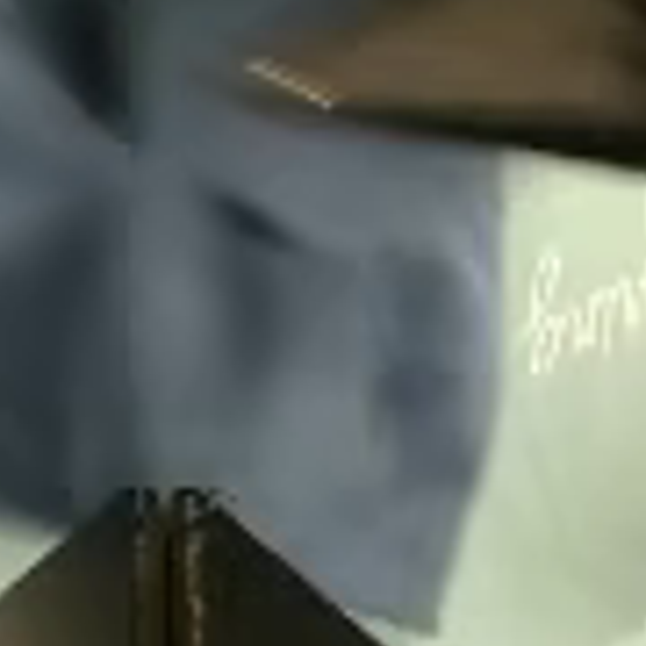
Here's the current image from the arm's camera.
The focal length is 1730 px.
What distance is there between the point at [355, 233] and the point at [642, 556]?
(A) 36 mm
(B) 157 mm
(C) 325 mm
(D) 76 mm
(B)
What distance is there between the point at [448, 455] and the point at [147, 384]?
(A) 114 mm
(B) 46 mm
(C) 72 mm
(D) 179 mm
(A)
What distance is there between the point at [455, 290] and the point at [3, 455]?
(A) 176 mm
(B) 87 mm
(A)
Is the point at [455, 290] more remote from the camera than the point at [3, 455]?
(A) Yes
(B) No
(A)
